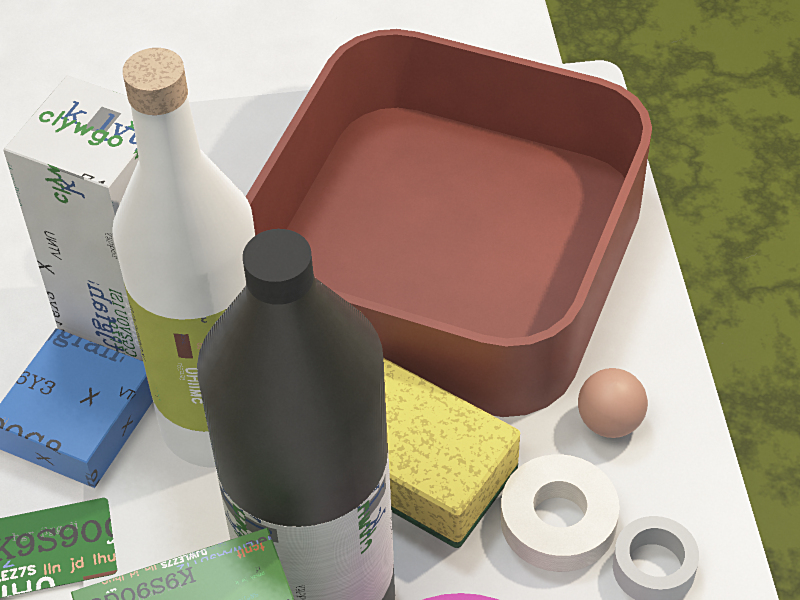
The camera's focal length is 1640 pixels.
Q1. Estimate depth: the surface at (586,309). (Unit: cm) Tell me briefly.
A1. 101.2 cm, roughly.

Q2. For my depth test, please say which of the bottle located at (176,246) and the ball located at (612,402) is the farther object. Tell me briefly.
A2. It would be the ball.

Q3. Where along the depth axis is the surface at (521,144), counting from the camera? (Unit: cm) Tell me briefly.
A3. I'd estimate 117.4 cm.

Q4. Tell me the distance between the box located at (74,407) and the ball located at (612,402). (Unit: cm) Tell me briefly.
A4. Roughly 32.8 cm in a straight line.

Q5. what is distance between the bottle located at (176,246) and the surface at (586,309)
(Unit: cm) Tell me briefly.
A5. About 28.0 cm apart.

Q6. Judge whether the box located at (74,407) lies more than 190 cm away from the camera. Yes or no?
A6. No

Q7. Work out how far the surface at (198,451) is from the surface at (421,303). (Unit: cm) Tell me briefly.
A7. My estimate is 18.5 cm.

